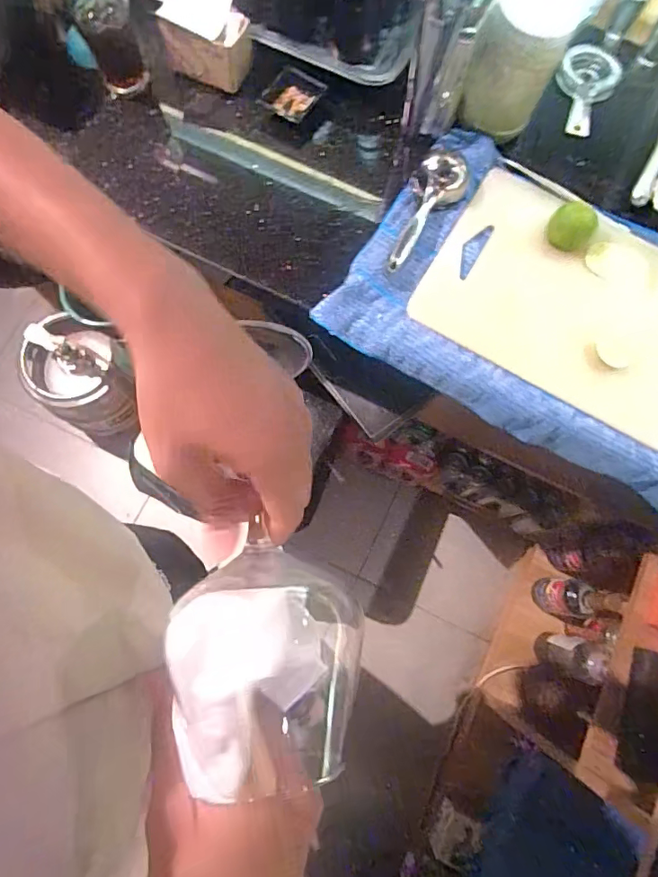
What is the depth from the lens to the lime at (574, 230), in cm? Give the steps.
Opposite edges: (545, 227), (598, 227)
Physical size across the line of sight ≈ 6.4 cm
Size in the image = 598 − 545 = 53 px
Focal length ≈ 500 px
Depth = focal length × physical size / size in the image = 500 × 6.4 / 53 = 60.4 cm
